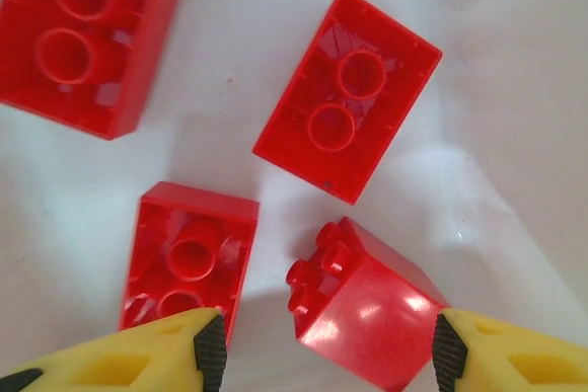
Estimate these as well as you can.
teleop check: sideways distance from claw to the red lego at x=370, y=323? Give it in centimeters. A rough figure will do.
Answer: right 1 cm
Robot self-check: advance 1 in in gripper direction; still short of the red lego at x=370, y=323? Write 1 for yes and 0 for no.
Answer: 0
